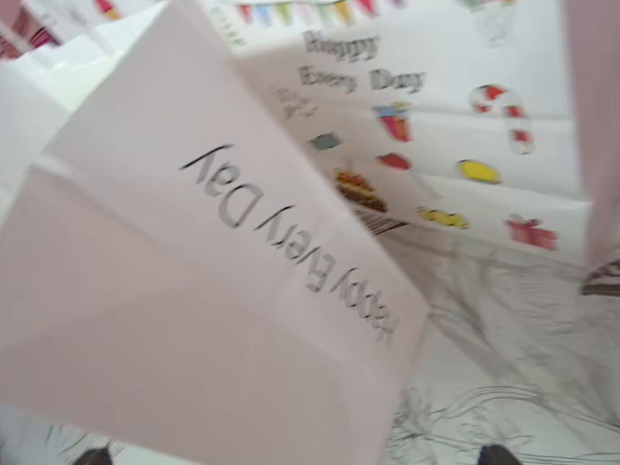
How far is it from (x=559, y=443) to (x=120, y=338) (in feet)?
0.82

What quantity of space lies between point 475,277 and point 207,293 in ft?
0.75

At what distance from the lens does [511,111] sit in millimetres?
215

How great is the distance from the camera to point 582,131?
211mm

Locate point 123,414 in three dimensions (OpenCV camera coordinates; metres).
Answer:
(-0.071, 0.064, 0.163)

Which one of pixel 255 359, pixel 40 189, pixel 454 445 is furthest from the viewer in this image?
pixel 454 445

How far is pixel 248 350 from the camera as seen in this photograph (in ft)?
0.67

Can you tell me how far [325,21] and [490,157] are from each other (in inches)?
4.58

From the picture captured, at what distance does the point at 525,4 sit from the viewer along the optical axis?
167mm

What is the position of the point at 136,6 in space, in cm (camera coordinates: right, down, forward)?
(-11.7, -14.1, 28.5)

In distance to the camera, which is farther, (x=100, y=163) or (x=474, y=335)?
(x=474, y=335)

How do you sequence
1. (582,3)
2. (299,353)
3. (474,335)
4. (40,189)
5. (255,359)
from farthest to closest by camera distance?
(474,335), (299,353), (255,359), (582,3), (40,189)

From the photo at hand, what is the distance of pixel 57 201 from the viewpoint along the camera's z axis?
0.14 meters

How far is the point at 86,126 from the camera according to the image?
13.8 cm

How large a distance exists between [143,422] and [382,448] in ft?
0.63

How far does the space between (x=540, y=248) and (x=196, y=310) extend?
248 mm

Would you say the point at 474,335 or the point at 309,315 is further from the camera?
the point at 474,335

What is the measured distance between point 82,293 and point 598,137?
9.86 inches

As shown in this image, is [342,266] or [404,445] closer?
[342,266]

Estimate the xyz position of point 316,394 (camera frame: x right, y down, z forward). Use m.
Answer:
(0.003, 0.085, 0.248)

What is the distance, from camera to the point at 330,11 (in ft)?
0.73

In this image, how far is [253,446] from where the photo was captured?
8.52 inches

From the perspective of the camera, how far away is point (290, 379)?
0.754 feet
